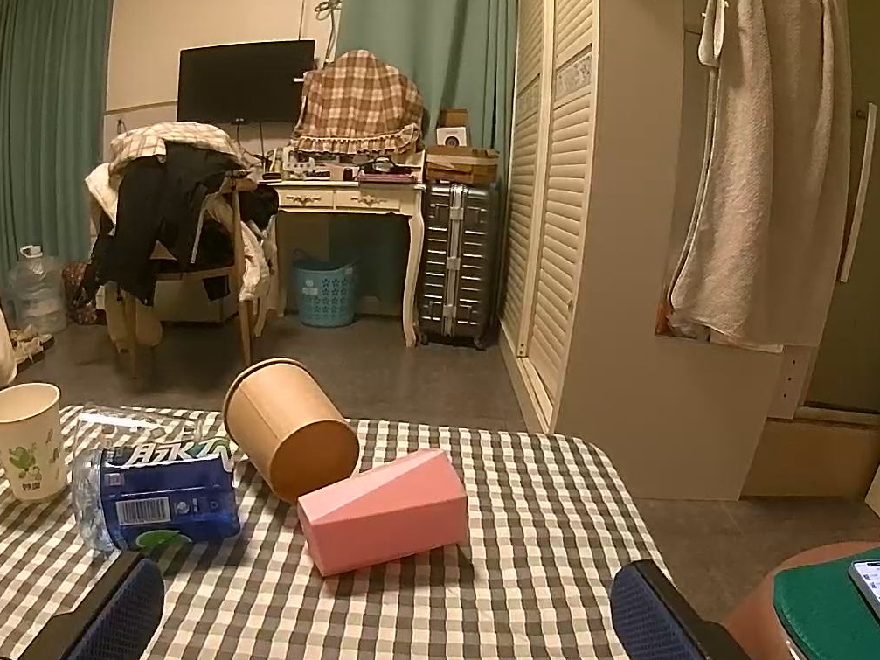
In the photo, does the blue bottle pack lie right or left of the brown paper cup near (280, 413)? left
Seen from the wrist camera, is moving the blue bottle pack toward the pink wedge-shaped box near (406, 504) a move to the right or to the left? right
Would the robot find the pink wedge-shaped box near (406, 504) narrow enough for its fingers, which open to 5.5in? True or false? true
